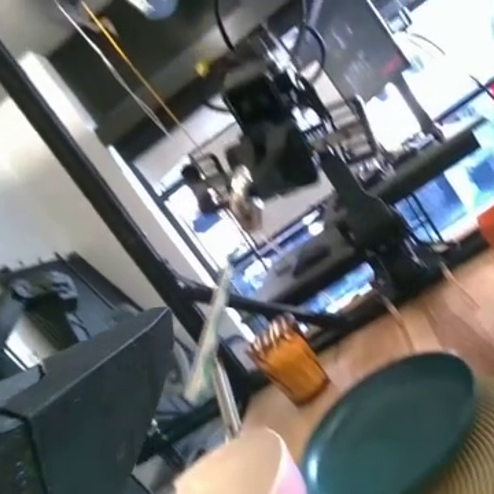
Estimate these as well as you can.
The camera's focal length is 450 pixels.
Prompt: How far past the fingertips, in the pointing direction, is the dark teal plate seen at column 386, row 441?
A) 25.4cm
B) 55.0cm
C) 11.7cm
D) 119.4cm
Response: A) 25.4cm

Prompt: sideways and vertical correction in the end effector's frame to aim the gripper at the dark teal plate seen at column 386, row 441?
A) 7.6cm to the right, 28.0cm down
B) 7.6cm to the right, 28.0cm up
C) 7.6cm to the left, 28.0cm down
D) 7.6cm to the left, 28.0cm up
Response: A) 7.6cm to the right, 28.0cm down

